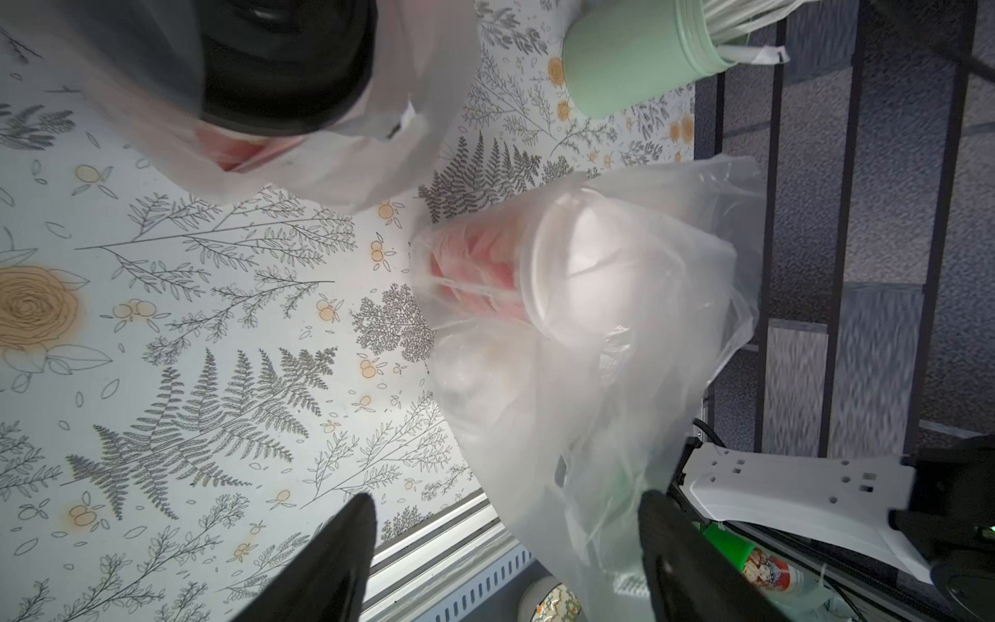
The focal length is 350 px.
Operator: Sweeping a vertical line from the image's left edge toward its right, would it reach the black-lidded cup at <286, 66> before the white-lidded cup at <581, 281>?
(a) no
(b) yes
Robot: b
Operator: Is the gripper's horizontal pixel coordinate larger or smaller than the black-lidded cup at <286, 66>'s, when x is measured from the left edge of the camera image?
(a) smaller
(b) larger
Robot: b
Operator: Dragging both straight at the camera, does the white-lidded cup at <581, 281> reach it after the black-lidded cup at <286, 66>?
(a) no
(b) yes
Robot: b
